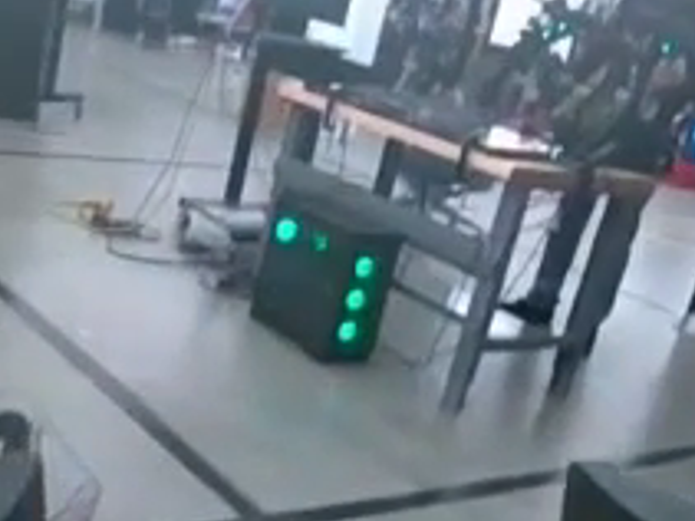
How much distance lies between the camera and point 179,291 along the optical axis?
441.3 centimetres

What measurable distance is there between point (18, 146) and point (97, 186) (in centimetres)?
65.5

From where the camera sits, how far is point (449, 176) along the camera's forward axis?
13.946ft

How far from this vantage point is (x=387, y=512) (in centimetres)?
296.5

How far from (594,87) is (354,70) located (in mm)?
954

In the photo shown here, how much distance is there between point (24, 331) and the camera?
140.98 inches

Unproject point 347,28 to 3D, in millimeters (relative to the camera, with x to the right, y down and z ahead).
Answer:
(-19, -946, 4498)

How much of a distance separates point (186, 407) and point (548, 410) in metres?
1.481

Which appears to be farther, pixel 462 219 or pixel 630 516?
pixel 462 219

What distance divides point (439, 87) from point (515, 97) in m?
0.310

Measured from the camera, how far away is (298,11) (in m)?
4.553

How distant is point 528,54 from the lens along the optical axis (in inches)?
181.61

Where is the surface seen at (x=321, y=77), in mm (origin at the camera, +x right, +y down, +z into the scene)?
(-127, -754, 4527)

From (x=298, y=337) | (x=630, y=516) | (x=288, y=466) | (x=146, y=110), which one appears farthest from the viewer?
(x=146, y=110)

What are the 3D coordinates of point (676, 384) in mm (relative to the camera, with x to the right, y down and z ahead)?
(1405, 545, 4847)

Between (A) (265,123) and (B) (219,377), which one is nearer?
(B) (219,377)

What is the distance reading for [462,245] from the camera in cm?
389.2

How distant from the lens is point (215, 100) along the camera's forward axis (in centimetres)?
598.6

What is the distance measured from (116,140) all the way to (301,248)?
100.70 inches

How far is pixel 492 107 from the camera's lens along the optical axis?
4.529 m

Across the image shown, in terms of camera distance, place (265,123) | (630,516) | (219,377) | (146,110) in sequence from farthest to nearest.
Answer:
(146,110) → (265,123) → (219,377) → (630,516)

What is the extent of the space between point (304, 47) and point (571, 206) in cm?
128.0

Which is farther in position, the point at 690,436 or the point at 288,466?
the point at 690,436
